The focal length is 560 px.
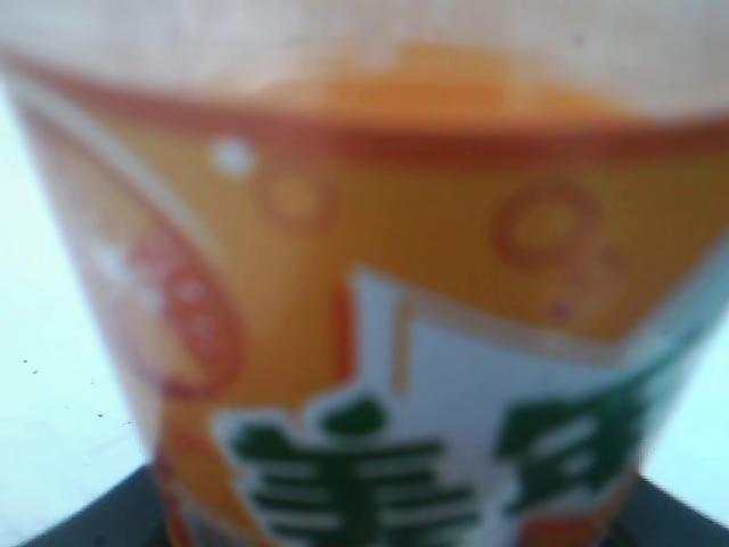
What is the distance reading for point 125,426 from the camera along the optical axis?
7.43 inches

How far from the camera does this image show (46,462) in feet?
0.597

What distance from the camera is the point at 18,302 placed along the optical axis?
9.49 inches

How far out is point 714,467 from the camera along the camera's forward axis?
0.174 meters

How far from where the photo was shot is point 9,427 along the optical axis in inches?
7.56

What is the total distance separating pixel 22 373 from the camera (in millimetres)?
210

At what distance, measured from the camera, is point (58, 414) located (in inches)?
7.75
